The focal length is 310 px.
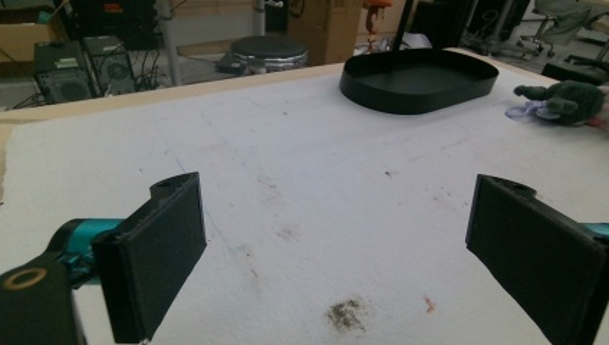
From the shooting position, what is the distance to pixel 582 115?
415 mm

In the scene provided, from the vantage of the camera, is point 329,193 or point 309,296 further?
point 329,193

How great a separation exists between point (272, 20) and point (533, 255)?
273.5 centimetres

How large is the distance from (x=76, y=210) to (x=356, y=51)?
2.773 m

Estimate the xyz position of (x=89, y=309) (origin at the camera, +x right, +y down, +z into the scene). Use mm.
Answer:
(-118, 77, 171)

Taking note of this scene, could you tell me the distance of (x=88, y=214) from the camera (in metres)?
0.225

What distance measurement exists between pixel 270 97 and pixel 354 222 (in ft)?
0.807

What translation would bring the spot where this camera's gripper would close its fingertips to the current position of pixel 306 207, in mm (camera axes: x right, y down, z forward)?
(-8, 23, 144)

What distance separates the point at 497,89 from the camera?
528 mm

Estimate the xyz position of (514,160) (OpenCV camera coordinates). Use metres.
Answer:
(0.241, -0.013, 0.352)

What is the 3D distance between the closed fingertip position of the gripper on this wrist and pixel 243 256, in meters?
0.123

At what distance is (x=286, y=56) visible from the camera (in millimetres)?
1165

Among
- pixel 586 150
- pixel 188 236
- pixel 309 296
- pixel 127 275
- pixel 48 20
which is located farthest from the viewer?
pixel 48 20

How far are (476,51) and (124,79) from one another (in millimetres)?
3275

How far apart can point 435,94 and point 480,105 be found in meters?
0.104

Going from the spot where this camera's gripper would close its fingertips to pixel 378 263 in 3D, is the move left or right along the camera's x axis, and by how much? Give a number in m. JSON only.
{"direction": "right", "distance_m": 0.042}

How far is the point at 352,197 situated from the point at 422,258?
0.076m

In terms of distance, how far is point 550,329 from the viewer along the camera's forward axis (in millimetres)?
68

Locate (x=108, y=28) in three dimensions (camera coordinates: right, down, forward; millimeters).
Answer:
(-1415, -1041, 2238)

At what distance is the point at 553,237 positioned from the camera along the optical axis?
0.222 ft

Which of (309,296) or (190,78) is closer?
(309,296)

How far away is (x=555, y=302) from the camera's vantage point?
0.067 meters

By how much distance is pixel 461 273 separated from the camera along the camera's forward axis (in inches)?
8.59

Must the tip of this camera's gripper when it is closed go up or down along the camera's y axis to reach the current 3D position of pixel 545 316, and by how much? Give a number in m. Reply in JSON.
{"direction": "down", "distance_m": 0.026}

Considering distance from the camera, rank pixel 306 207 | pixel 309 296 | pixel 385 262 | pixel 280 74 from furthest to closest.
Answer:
1. pixel 280 74
2. pixel 306 207
3. pixel 385 262
4. pixel 309 296

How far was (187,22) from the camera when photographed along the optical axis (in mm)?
1693
